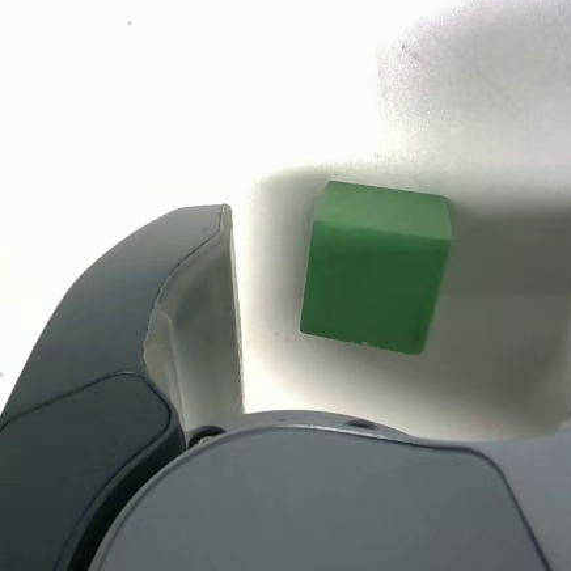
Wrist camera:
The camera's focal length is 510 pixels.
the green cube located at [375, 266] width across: 0.04 m
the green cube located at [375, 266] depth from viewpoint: 0.15 m
